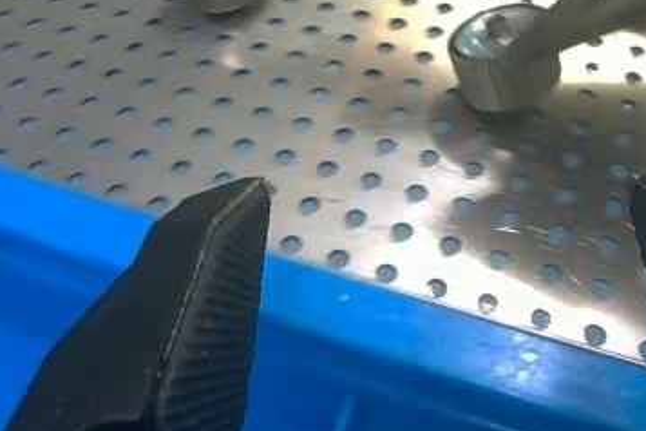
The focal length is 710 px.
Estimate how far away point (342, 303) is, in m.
0.132
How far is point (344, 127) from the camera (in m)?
0.242
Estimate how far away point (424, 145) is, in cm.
23.5
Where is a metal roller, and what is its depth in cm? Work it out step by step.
Position in the image: (496, 84)
Opposite edges: (489, 9), (519, 110)
Apparent size = sqrt((519 - 489)^2 + (110 - 9)^2) = 105 px
True size ≈ 3.6 cm
Depth = focal length * true size / apparent size = 710 * 3.6 / 105 = 24.3 cm
